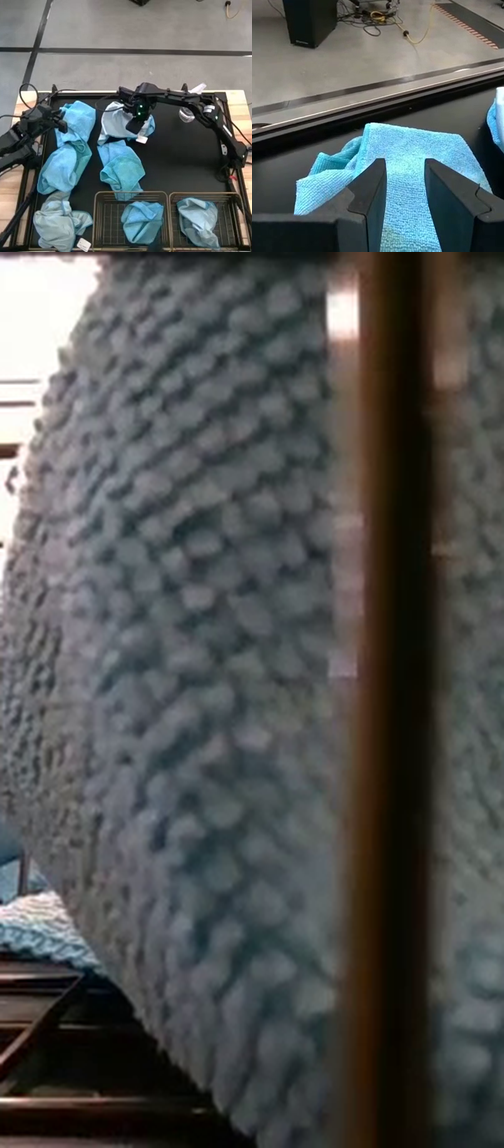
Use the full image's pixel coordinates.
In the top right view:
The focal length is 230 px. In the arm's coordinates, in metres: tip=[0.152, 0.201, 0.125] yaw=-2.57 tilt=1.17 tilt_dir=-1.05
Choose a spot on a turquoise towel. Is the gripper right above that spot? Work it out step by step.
Turquoise towel: at (412, 151)
Going straight down, the gripper lands at: (390, 228)
Error right in the picture ~ 0.025 m
Error up in the picture ~ 0.084 m
Picture right, in the arm's axes = (cos(yaw), sin(yaw)) = (cos(-2.57), sin(-2.57)) = (-0.841, -0.541)
Picture up, in the arm's axes = (-sin(yaw), cos(yaw)) = (0.541, -0.841)
Move = error right * picture right + error up * picture up = 0.025 * (-0.841, -0.541) + 0.084 * (0.541, -0.841) = (0.024, -0.084) m
New position = tip + move = (0.152, 0.201) + (0.024, -0.084) = (0.176, 0.117) m
Distance to move = sqrt(0.024**2 + (-0.084)**2) = 0.087 m
Lined up (within 0.02 m)? 0.087 >= 0.02, so no
